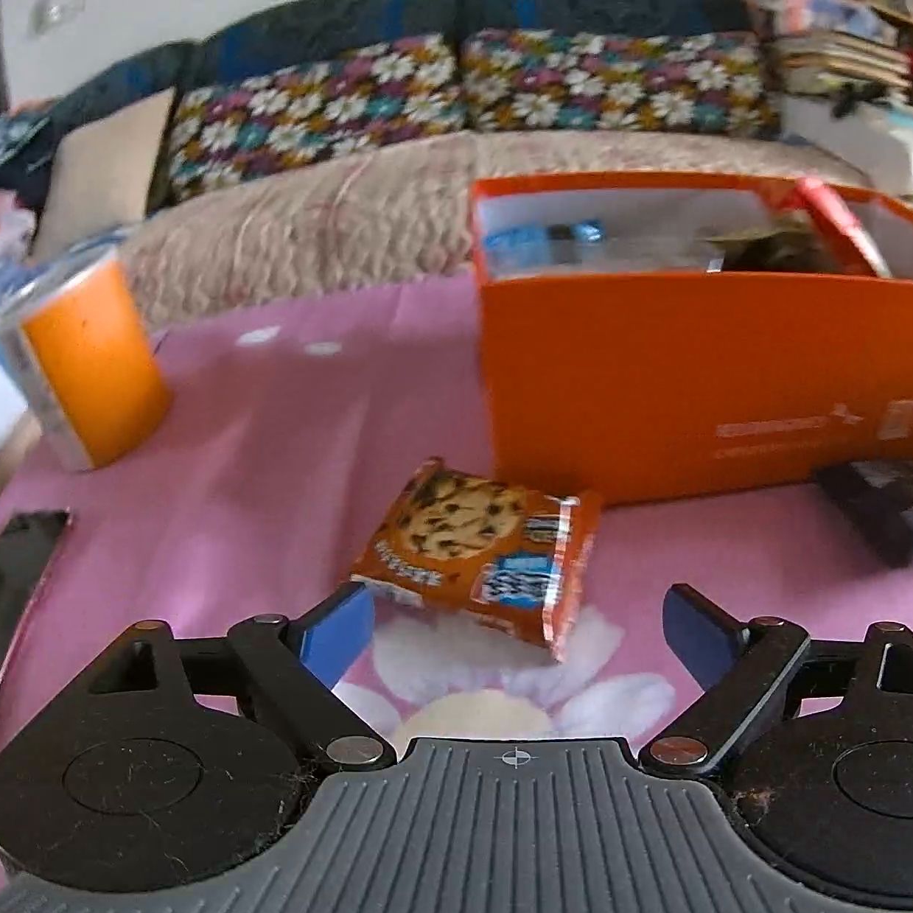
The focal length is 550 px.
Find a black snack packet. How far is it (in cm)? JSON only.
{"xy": [910, 516], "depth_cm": 18.3}
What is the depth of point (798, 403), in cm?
19.6
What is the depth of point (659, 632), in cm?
18.3
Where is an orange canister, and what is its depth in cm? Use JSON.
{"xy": [75, 344], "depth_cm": 23.1}
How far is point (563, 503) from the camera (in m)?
0.195
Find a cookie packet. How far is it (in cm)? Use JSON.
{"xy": [497, 553], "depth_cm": 18.6}
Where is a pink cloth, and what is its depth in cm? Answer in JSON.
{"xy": [247, 507], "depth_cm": 23.7}
